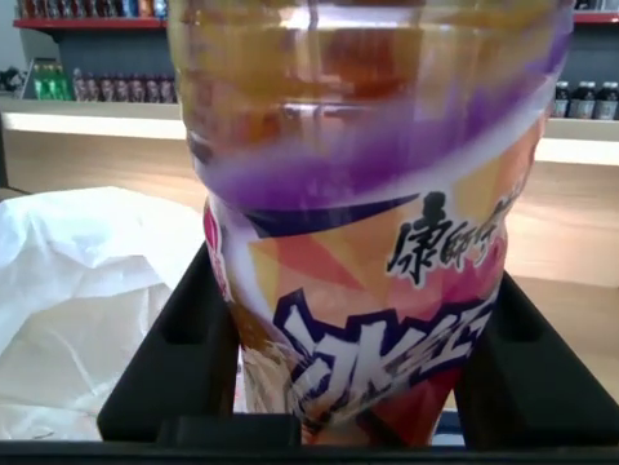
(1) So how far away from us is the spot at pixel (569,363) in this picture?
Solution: 74 millimetres
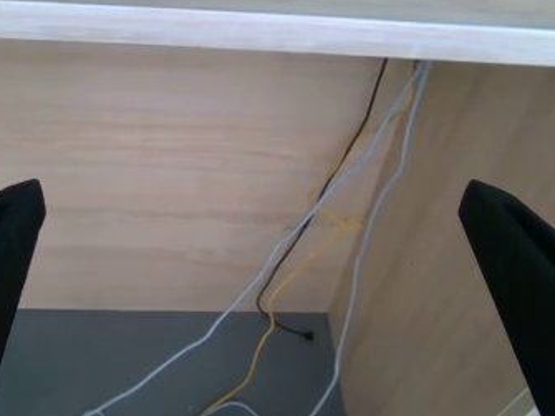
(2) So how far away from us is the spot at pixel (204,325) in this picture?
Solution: 1169 millimetres
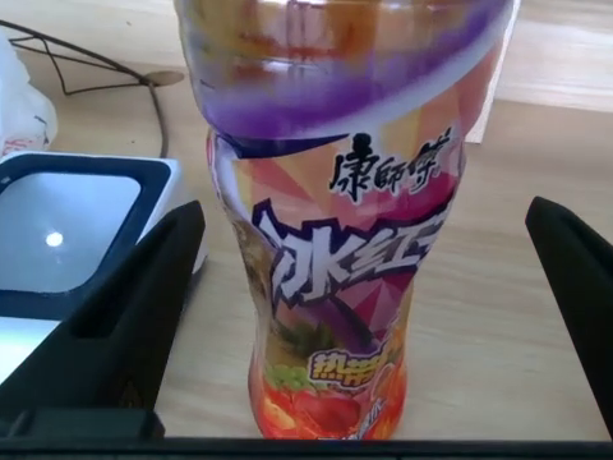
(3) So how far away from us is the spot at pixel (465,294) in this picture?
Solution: 231 millimetres
